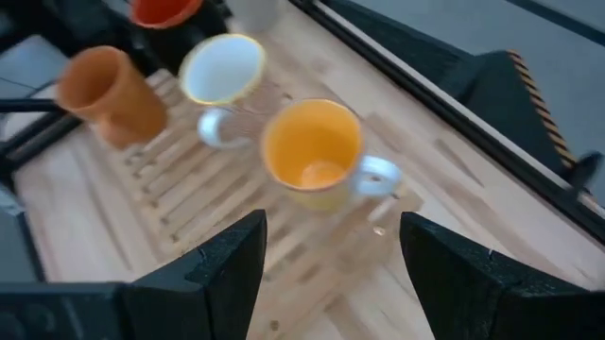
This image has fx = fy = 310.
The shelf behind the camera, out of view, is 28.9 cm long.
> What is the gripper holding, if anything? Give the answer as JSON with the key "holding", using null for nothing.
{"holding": null}
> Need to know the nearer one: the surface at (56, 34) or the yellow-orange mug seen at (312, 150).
The yellow-orange mug seen at (312, 150)
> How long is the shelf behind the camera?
The shelf behind the camera is 28.9 cm long.
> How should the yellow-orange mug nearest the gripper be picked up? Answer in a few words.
Gently, by its handle or rim.
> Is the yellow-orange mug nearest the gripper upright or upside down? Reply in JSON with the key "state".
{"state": "upright"}
